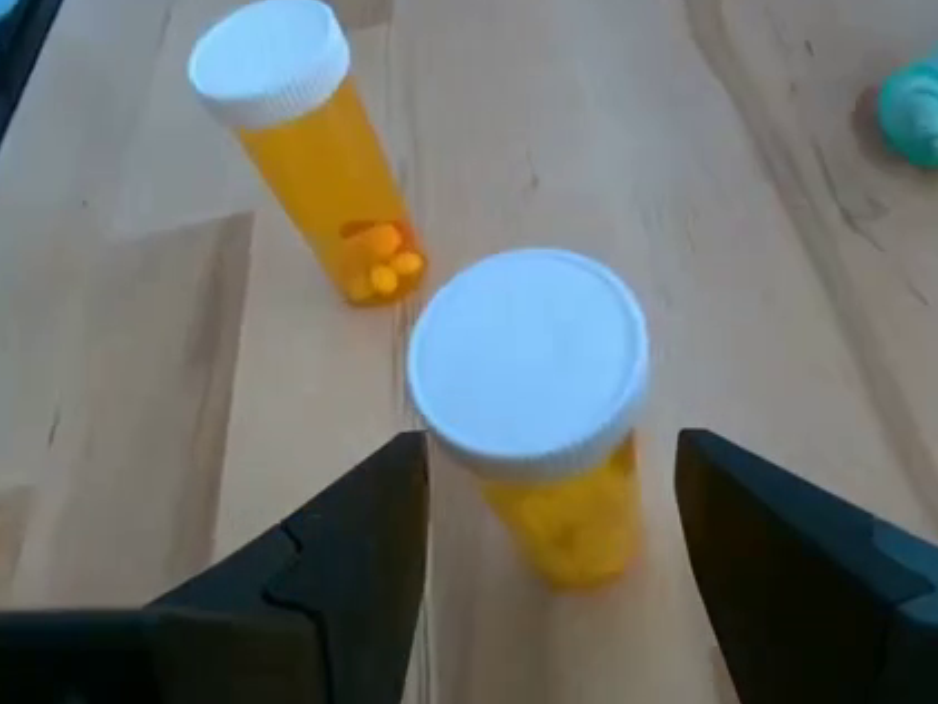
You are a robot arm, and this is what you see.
After a pan to centre the orange white-capped bottle at x=270, y=63 that stops halfway, on which side of centre does the orange white-capped bottle at x=270, y=63 remain, left or right? -> Left
After rotating the image a quarter turn to the right, would the orange white-capped bottle at x=270, y=63 sit below or above the white cap at x=529, y=353? -> Above
In a depth map where nearer surfaces are rendered brighter, which of the white cap at x=529, y=353 or the orange white-capped bottle at x=270, y=63 would appear darker? -> The orange white-capped bottle
